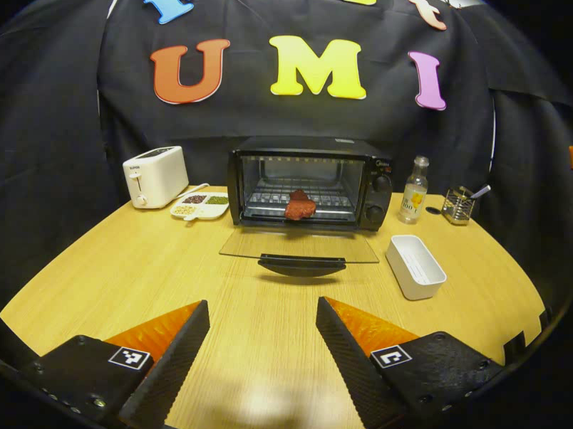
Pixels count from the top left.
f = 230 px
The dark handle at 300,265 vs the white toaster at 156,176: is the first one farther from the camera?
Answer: No
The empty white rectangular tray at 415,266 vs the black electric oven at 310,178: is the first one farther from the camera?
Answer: No
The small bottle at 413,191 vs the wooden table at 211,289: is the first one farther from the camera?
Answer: Yes
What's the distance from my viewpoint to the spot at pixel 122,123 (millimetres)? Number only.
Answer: 601
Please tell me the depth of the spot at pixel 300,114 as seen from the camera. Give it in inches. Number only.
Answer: 25.7
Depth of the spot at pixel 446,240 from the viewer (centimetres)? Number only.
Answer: 44.9
